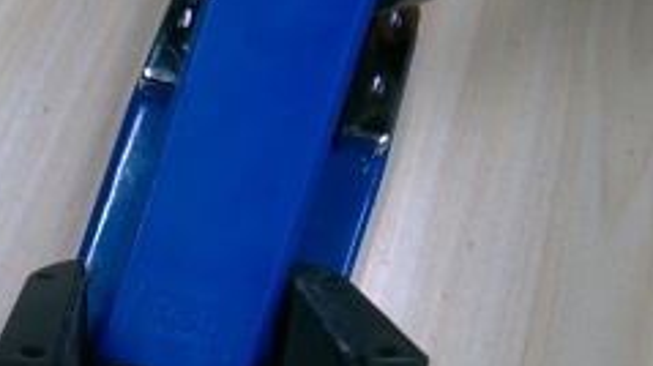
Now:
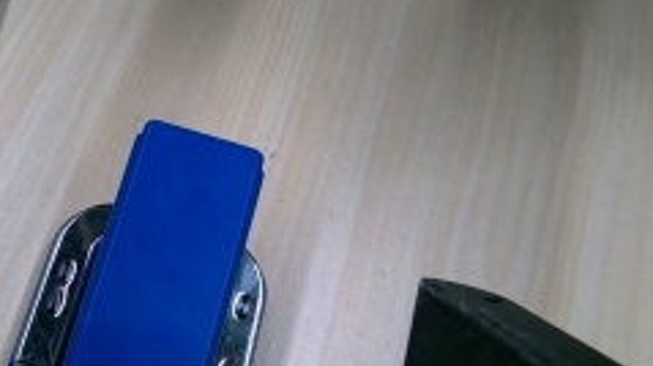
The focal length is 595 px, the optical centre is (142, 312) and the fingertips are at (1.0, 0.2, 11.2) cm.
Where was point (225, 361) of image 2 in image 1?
[379, 79]
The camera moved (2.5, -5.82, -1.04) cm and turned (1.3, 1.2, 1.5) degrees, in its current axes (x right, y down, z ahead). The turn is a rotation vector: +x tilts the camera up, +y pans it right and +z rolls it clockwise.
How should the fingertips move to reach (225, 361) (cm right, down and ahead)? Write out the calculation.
Same point in image 1: (379, 79)
Lens distortion: small
With the camera's turn undone = (379, 79) rotated by (-1.3, -1.2, -1.5) degrees = (357, 90)
Disparity in y = 90 − 361 = -271 px
Pixels from centre = 90 − 312 = -222 px
Depth = (focal length × move down − pixels from centre × move ahead) ÷ disparity = (595 × (-5.82) − (-222) × (-1.04)) ÷ (-271) = (-3462.9 − 230.88) ÷ (-271) = -3693.78 ÷ (-271) = 13.6 cm
Right of the camera = (x − centre x) × depth ÷ focal length = (225 − 142) × 13.6 ÷ 595 = 1.9 cm
Down from the camera = (y − centre y) × depth ÷ focal length = (361 − 312) × 13.6 ÷ 595 = 1.1 cm
From the fingertips = (right, down, depth) − fingertips = (1.9, 1.1, 13.6) − (1.0, 0.2, 11.2) = (0.9, 0.9, 2.4) cm
Would closing now pinch that exact spot? no
